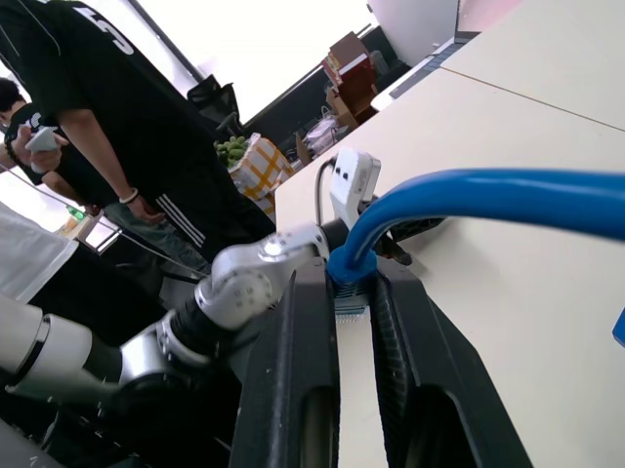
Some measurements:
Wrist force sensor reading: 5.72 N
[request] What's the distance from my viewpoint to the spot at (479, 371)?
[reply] Approximately 62 millimeters.
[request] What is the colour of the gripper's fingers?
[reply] The gripper's fingers are black.
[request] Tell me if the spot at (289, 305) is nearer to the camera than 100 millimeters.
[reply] Yes.
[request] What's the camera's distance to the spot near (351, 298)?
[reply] Approximately 91 millimeters.
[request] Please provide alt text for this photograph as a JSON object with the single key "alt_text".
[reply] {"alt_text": "A view along a dark gripper holding a curved blue object beside a pale tabletop, with a white robot arm and people in dark clothing in the background."}
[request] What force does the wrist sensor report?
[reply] 5.72 N
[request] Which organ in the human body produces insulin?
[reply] The pancreas
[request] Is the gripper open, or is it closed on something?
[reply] The gripper is closed on an object held between its fingers.
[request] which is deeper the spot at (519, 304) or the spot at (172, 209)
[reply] The spot at (172, 209).
